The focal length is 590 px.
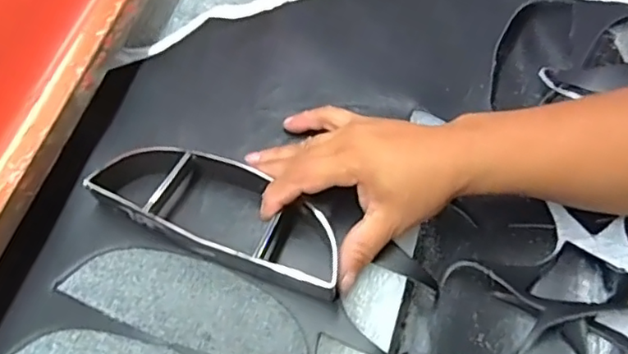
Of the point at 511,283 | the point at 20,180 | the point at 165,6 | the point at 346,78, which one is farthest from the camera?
the point at 165,6

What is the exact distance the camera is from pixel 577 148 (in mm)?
380

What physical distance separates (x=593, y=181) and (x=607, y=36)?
211 mm

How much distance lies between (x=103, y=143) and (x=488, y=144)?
30.9 cm

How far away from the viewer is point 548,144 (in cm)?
38.4

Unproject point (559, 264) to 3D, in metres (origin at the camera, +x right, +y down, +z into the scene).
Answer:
(0.179, 0.064, 0.436)

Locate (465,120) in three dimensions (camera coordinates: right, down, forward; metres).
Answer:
(0.104, -0.039, 0.413)

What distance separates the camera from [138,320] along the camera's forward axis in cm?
40.0

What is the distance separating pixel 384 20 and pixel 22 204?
32.8 cm

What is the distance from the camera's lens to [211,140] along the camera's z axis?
0.473 meters

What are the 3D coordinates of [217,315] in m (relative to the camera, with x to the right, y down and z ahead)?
(-0.066, 0.094, 0.400)

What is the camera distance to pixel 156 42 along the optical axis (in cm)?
52.2

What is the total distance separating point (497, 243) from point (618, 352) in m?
0.110

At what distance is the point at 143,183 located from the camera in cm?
45.0

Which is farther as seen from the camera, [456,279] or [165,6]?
[165,6]

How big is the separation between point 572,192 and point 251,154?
0.224 metres

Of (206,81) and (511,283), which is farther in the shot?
(206,81)

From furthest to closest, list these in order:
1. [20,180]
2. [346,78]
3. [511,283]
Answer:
[346,78], [511,283], [20,180]

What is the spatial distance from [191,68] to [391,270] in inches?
9.47

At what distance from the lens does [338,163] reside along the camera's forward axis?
38.5 centimetres

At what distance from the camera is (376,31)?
0.519 meters

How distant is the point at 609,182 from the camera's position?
38.0 cm

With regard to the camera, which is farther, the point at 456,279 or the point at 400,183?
the point at 456,279
